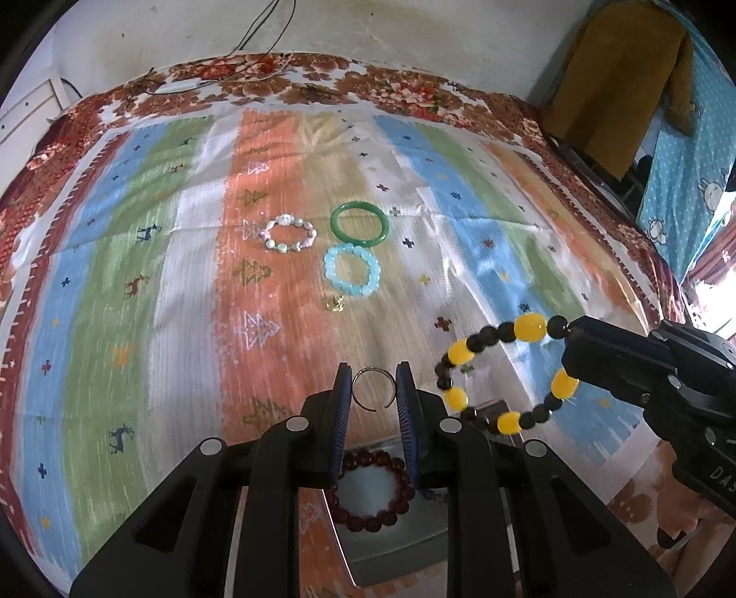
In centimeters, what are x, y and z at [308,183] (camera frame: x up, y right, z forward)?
(17.5, -9.4, 38.0)

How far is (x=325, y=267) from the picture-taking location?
0.303m

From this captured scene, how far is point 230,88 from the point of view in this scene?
536mm

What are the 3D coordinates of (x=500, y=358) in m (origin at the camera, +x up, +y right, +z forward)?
(-0.060, 0.139, 0.283)

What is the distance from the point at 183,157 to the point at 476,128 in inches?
33.75

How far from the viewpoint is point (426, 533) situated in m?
0.169

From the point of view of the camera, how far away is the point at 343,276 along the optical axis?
0.303 m

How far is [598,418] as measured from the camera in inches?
10.49

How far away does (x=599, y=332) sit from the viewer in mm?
83

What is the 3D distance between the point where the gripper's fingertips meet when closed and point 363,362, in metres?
0.124

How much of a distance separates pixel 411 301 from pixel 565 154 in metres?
1.117

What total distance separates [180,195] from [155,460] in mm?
334

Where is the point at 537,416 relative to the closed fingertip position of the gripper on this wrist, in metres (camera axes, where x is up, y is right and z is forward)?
(-0.016, 0.075, -0.025)

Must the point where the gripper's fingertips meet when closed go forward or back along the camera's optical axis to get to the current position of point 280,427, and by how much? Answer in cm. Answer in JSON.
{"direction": "back", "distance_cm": 5.5}

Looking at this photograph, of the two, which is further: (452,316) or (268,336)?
(452,316)

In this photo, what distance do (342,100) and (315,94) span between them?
78 millimetres

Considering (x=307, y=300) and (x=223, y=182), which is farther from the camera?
(x=223, y=182)

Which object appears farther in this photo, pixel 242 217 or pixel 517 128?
pixel 517 128

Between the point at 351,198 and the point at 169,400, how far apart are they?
0.332m

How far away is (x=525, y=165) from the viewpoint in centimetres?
72.4

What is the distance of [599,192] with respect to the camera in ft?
2.542

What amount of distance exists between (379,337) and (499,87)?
1300mm

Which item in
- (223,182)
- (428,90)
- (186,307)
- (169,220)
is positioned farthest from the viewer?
(428,90)

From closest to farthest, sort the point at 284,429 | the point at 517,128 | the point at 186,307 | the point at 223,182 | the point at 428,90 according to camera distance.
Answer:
the point at 284,429, the point at 186,307, the point at 223,182, the point at 428,90, the point at 517,128

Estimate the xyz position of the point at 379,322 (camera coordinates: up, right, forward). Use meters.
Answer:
(-0.019, 0.006, 0.281)

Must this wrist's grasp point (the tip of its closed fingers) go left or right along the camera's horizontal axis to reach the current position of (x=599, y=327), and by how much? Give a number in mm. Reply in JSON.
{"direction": "right", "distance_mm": 91}

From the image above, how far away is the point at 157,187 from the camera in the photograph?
12.05 inches
